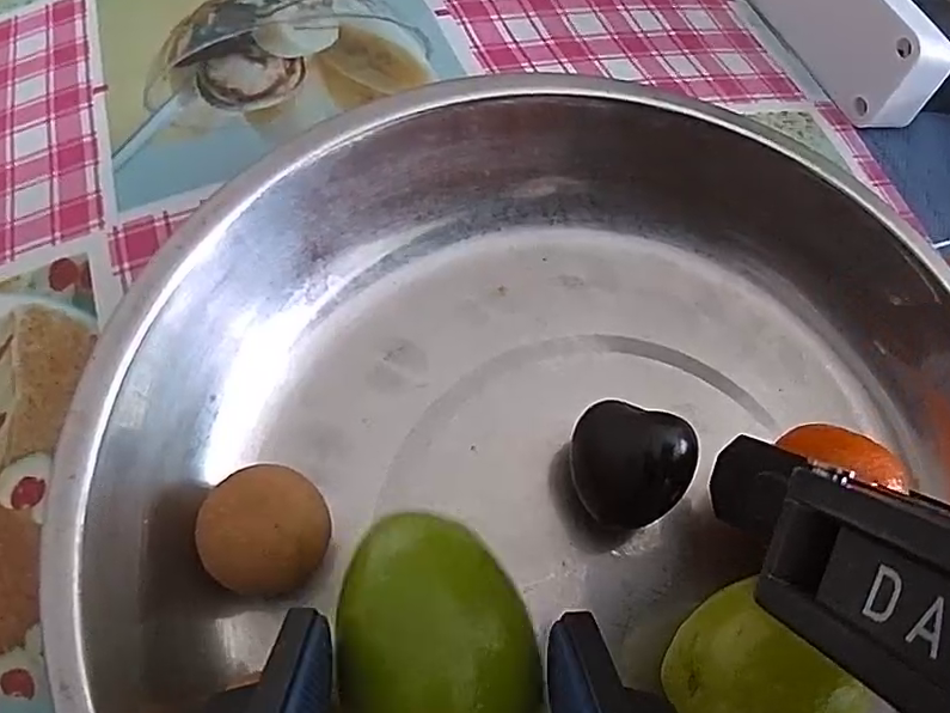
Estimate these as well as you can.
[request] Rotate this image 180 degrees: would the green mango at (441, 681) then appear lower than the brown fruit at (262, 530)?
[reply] no
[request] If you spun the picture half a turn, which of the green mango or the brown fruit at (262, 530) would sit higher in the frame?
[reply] the green mango
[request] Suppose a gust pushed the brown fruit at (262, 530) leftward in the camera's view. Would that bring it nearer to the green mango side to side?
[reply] no
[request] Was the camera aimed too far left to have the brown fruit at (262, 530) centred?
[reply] no
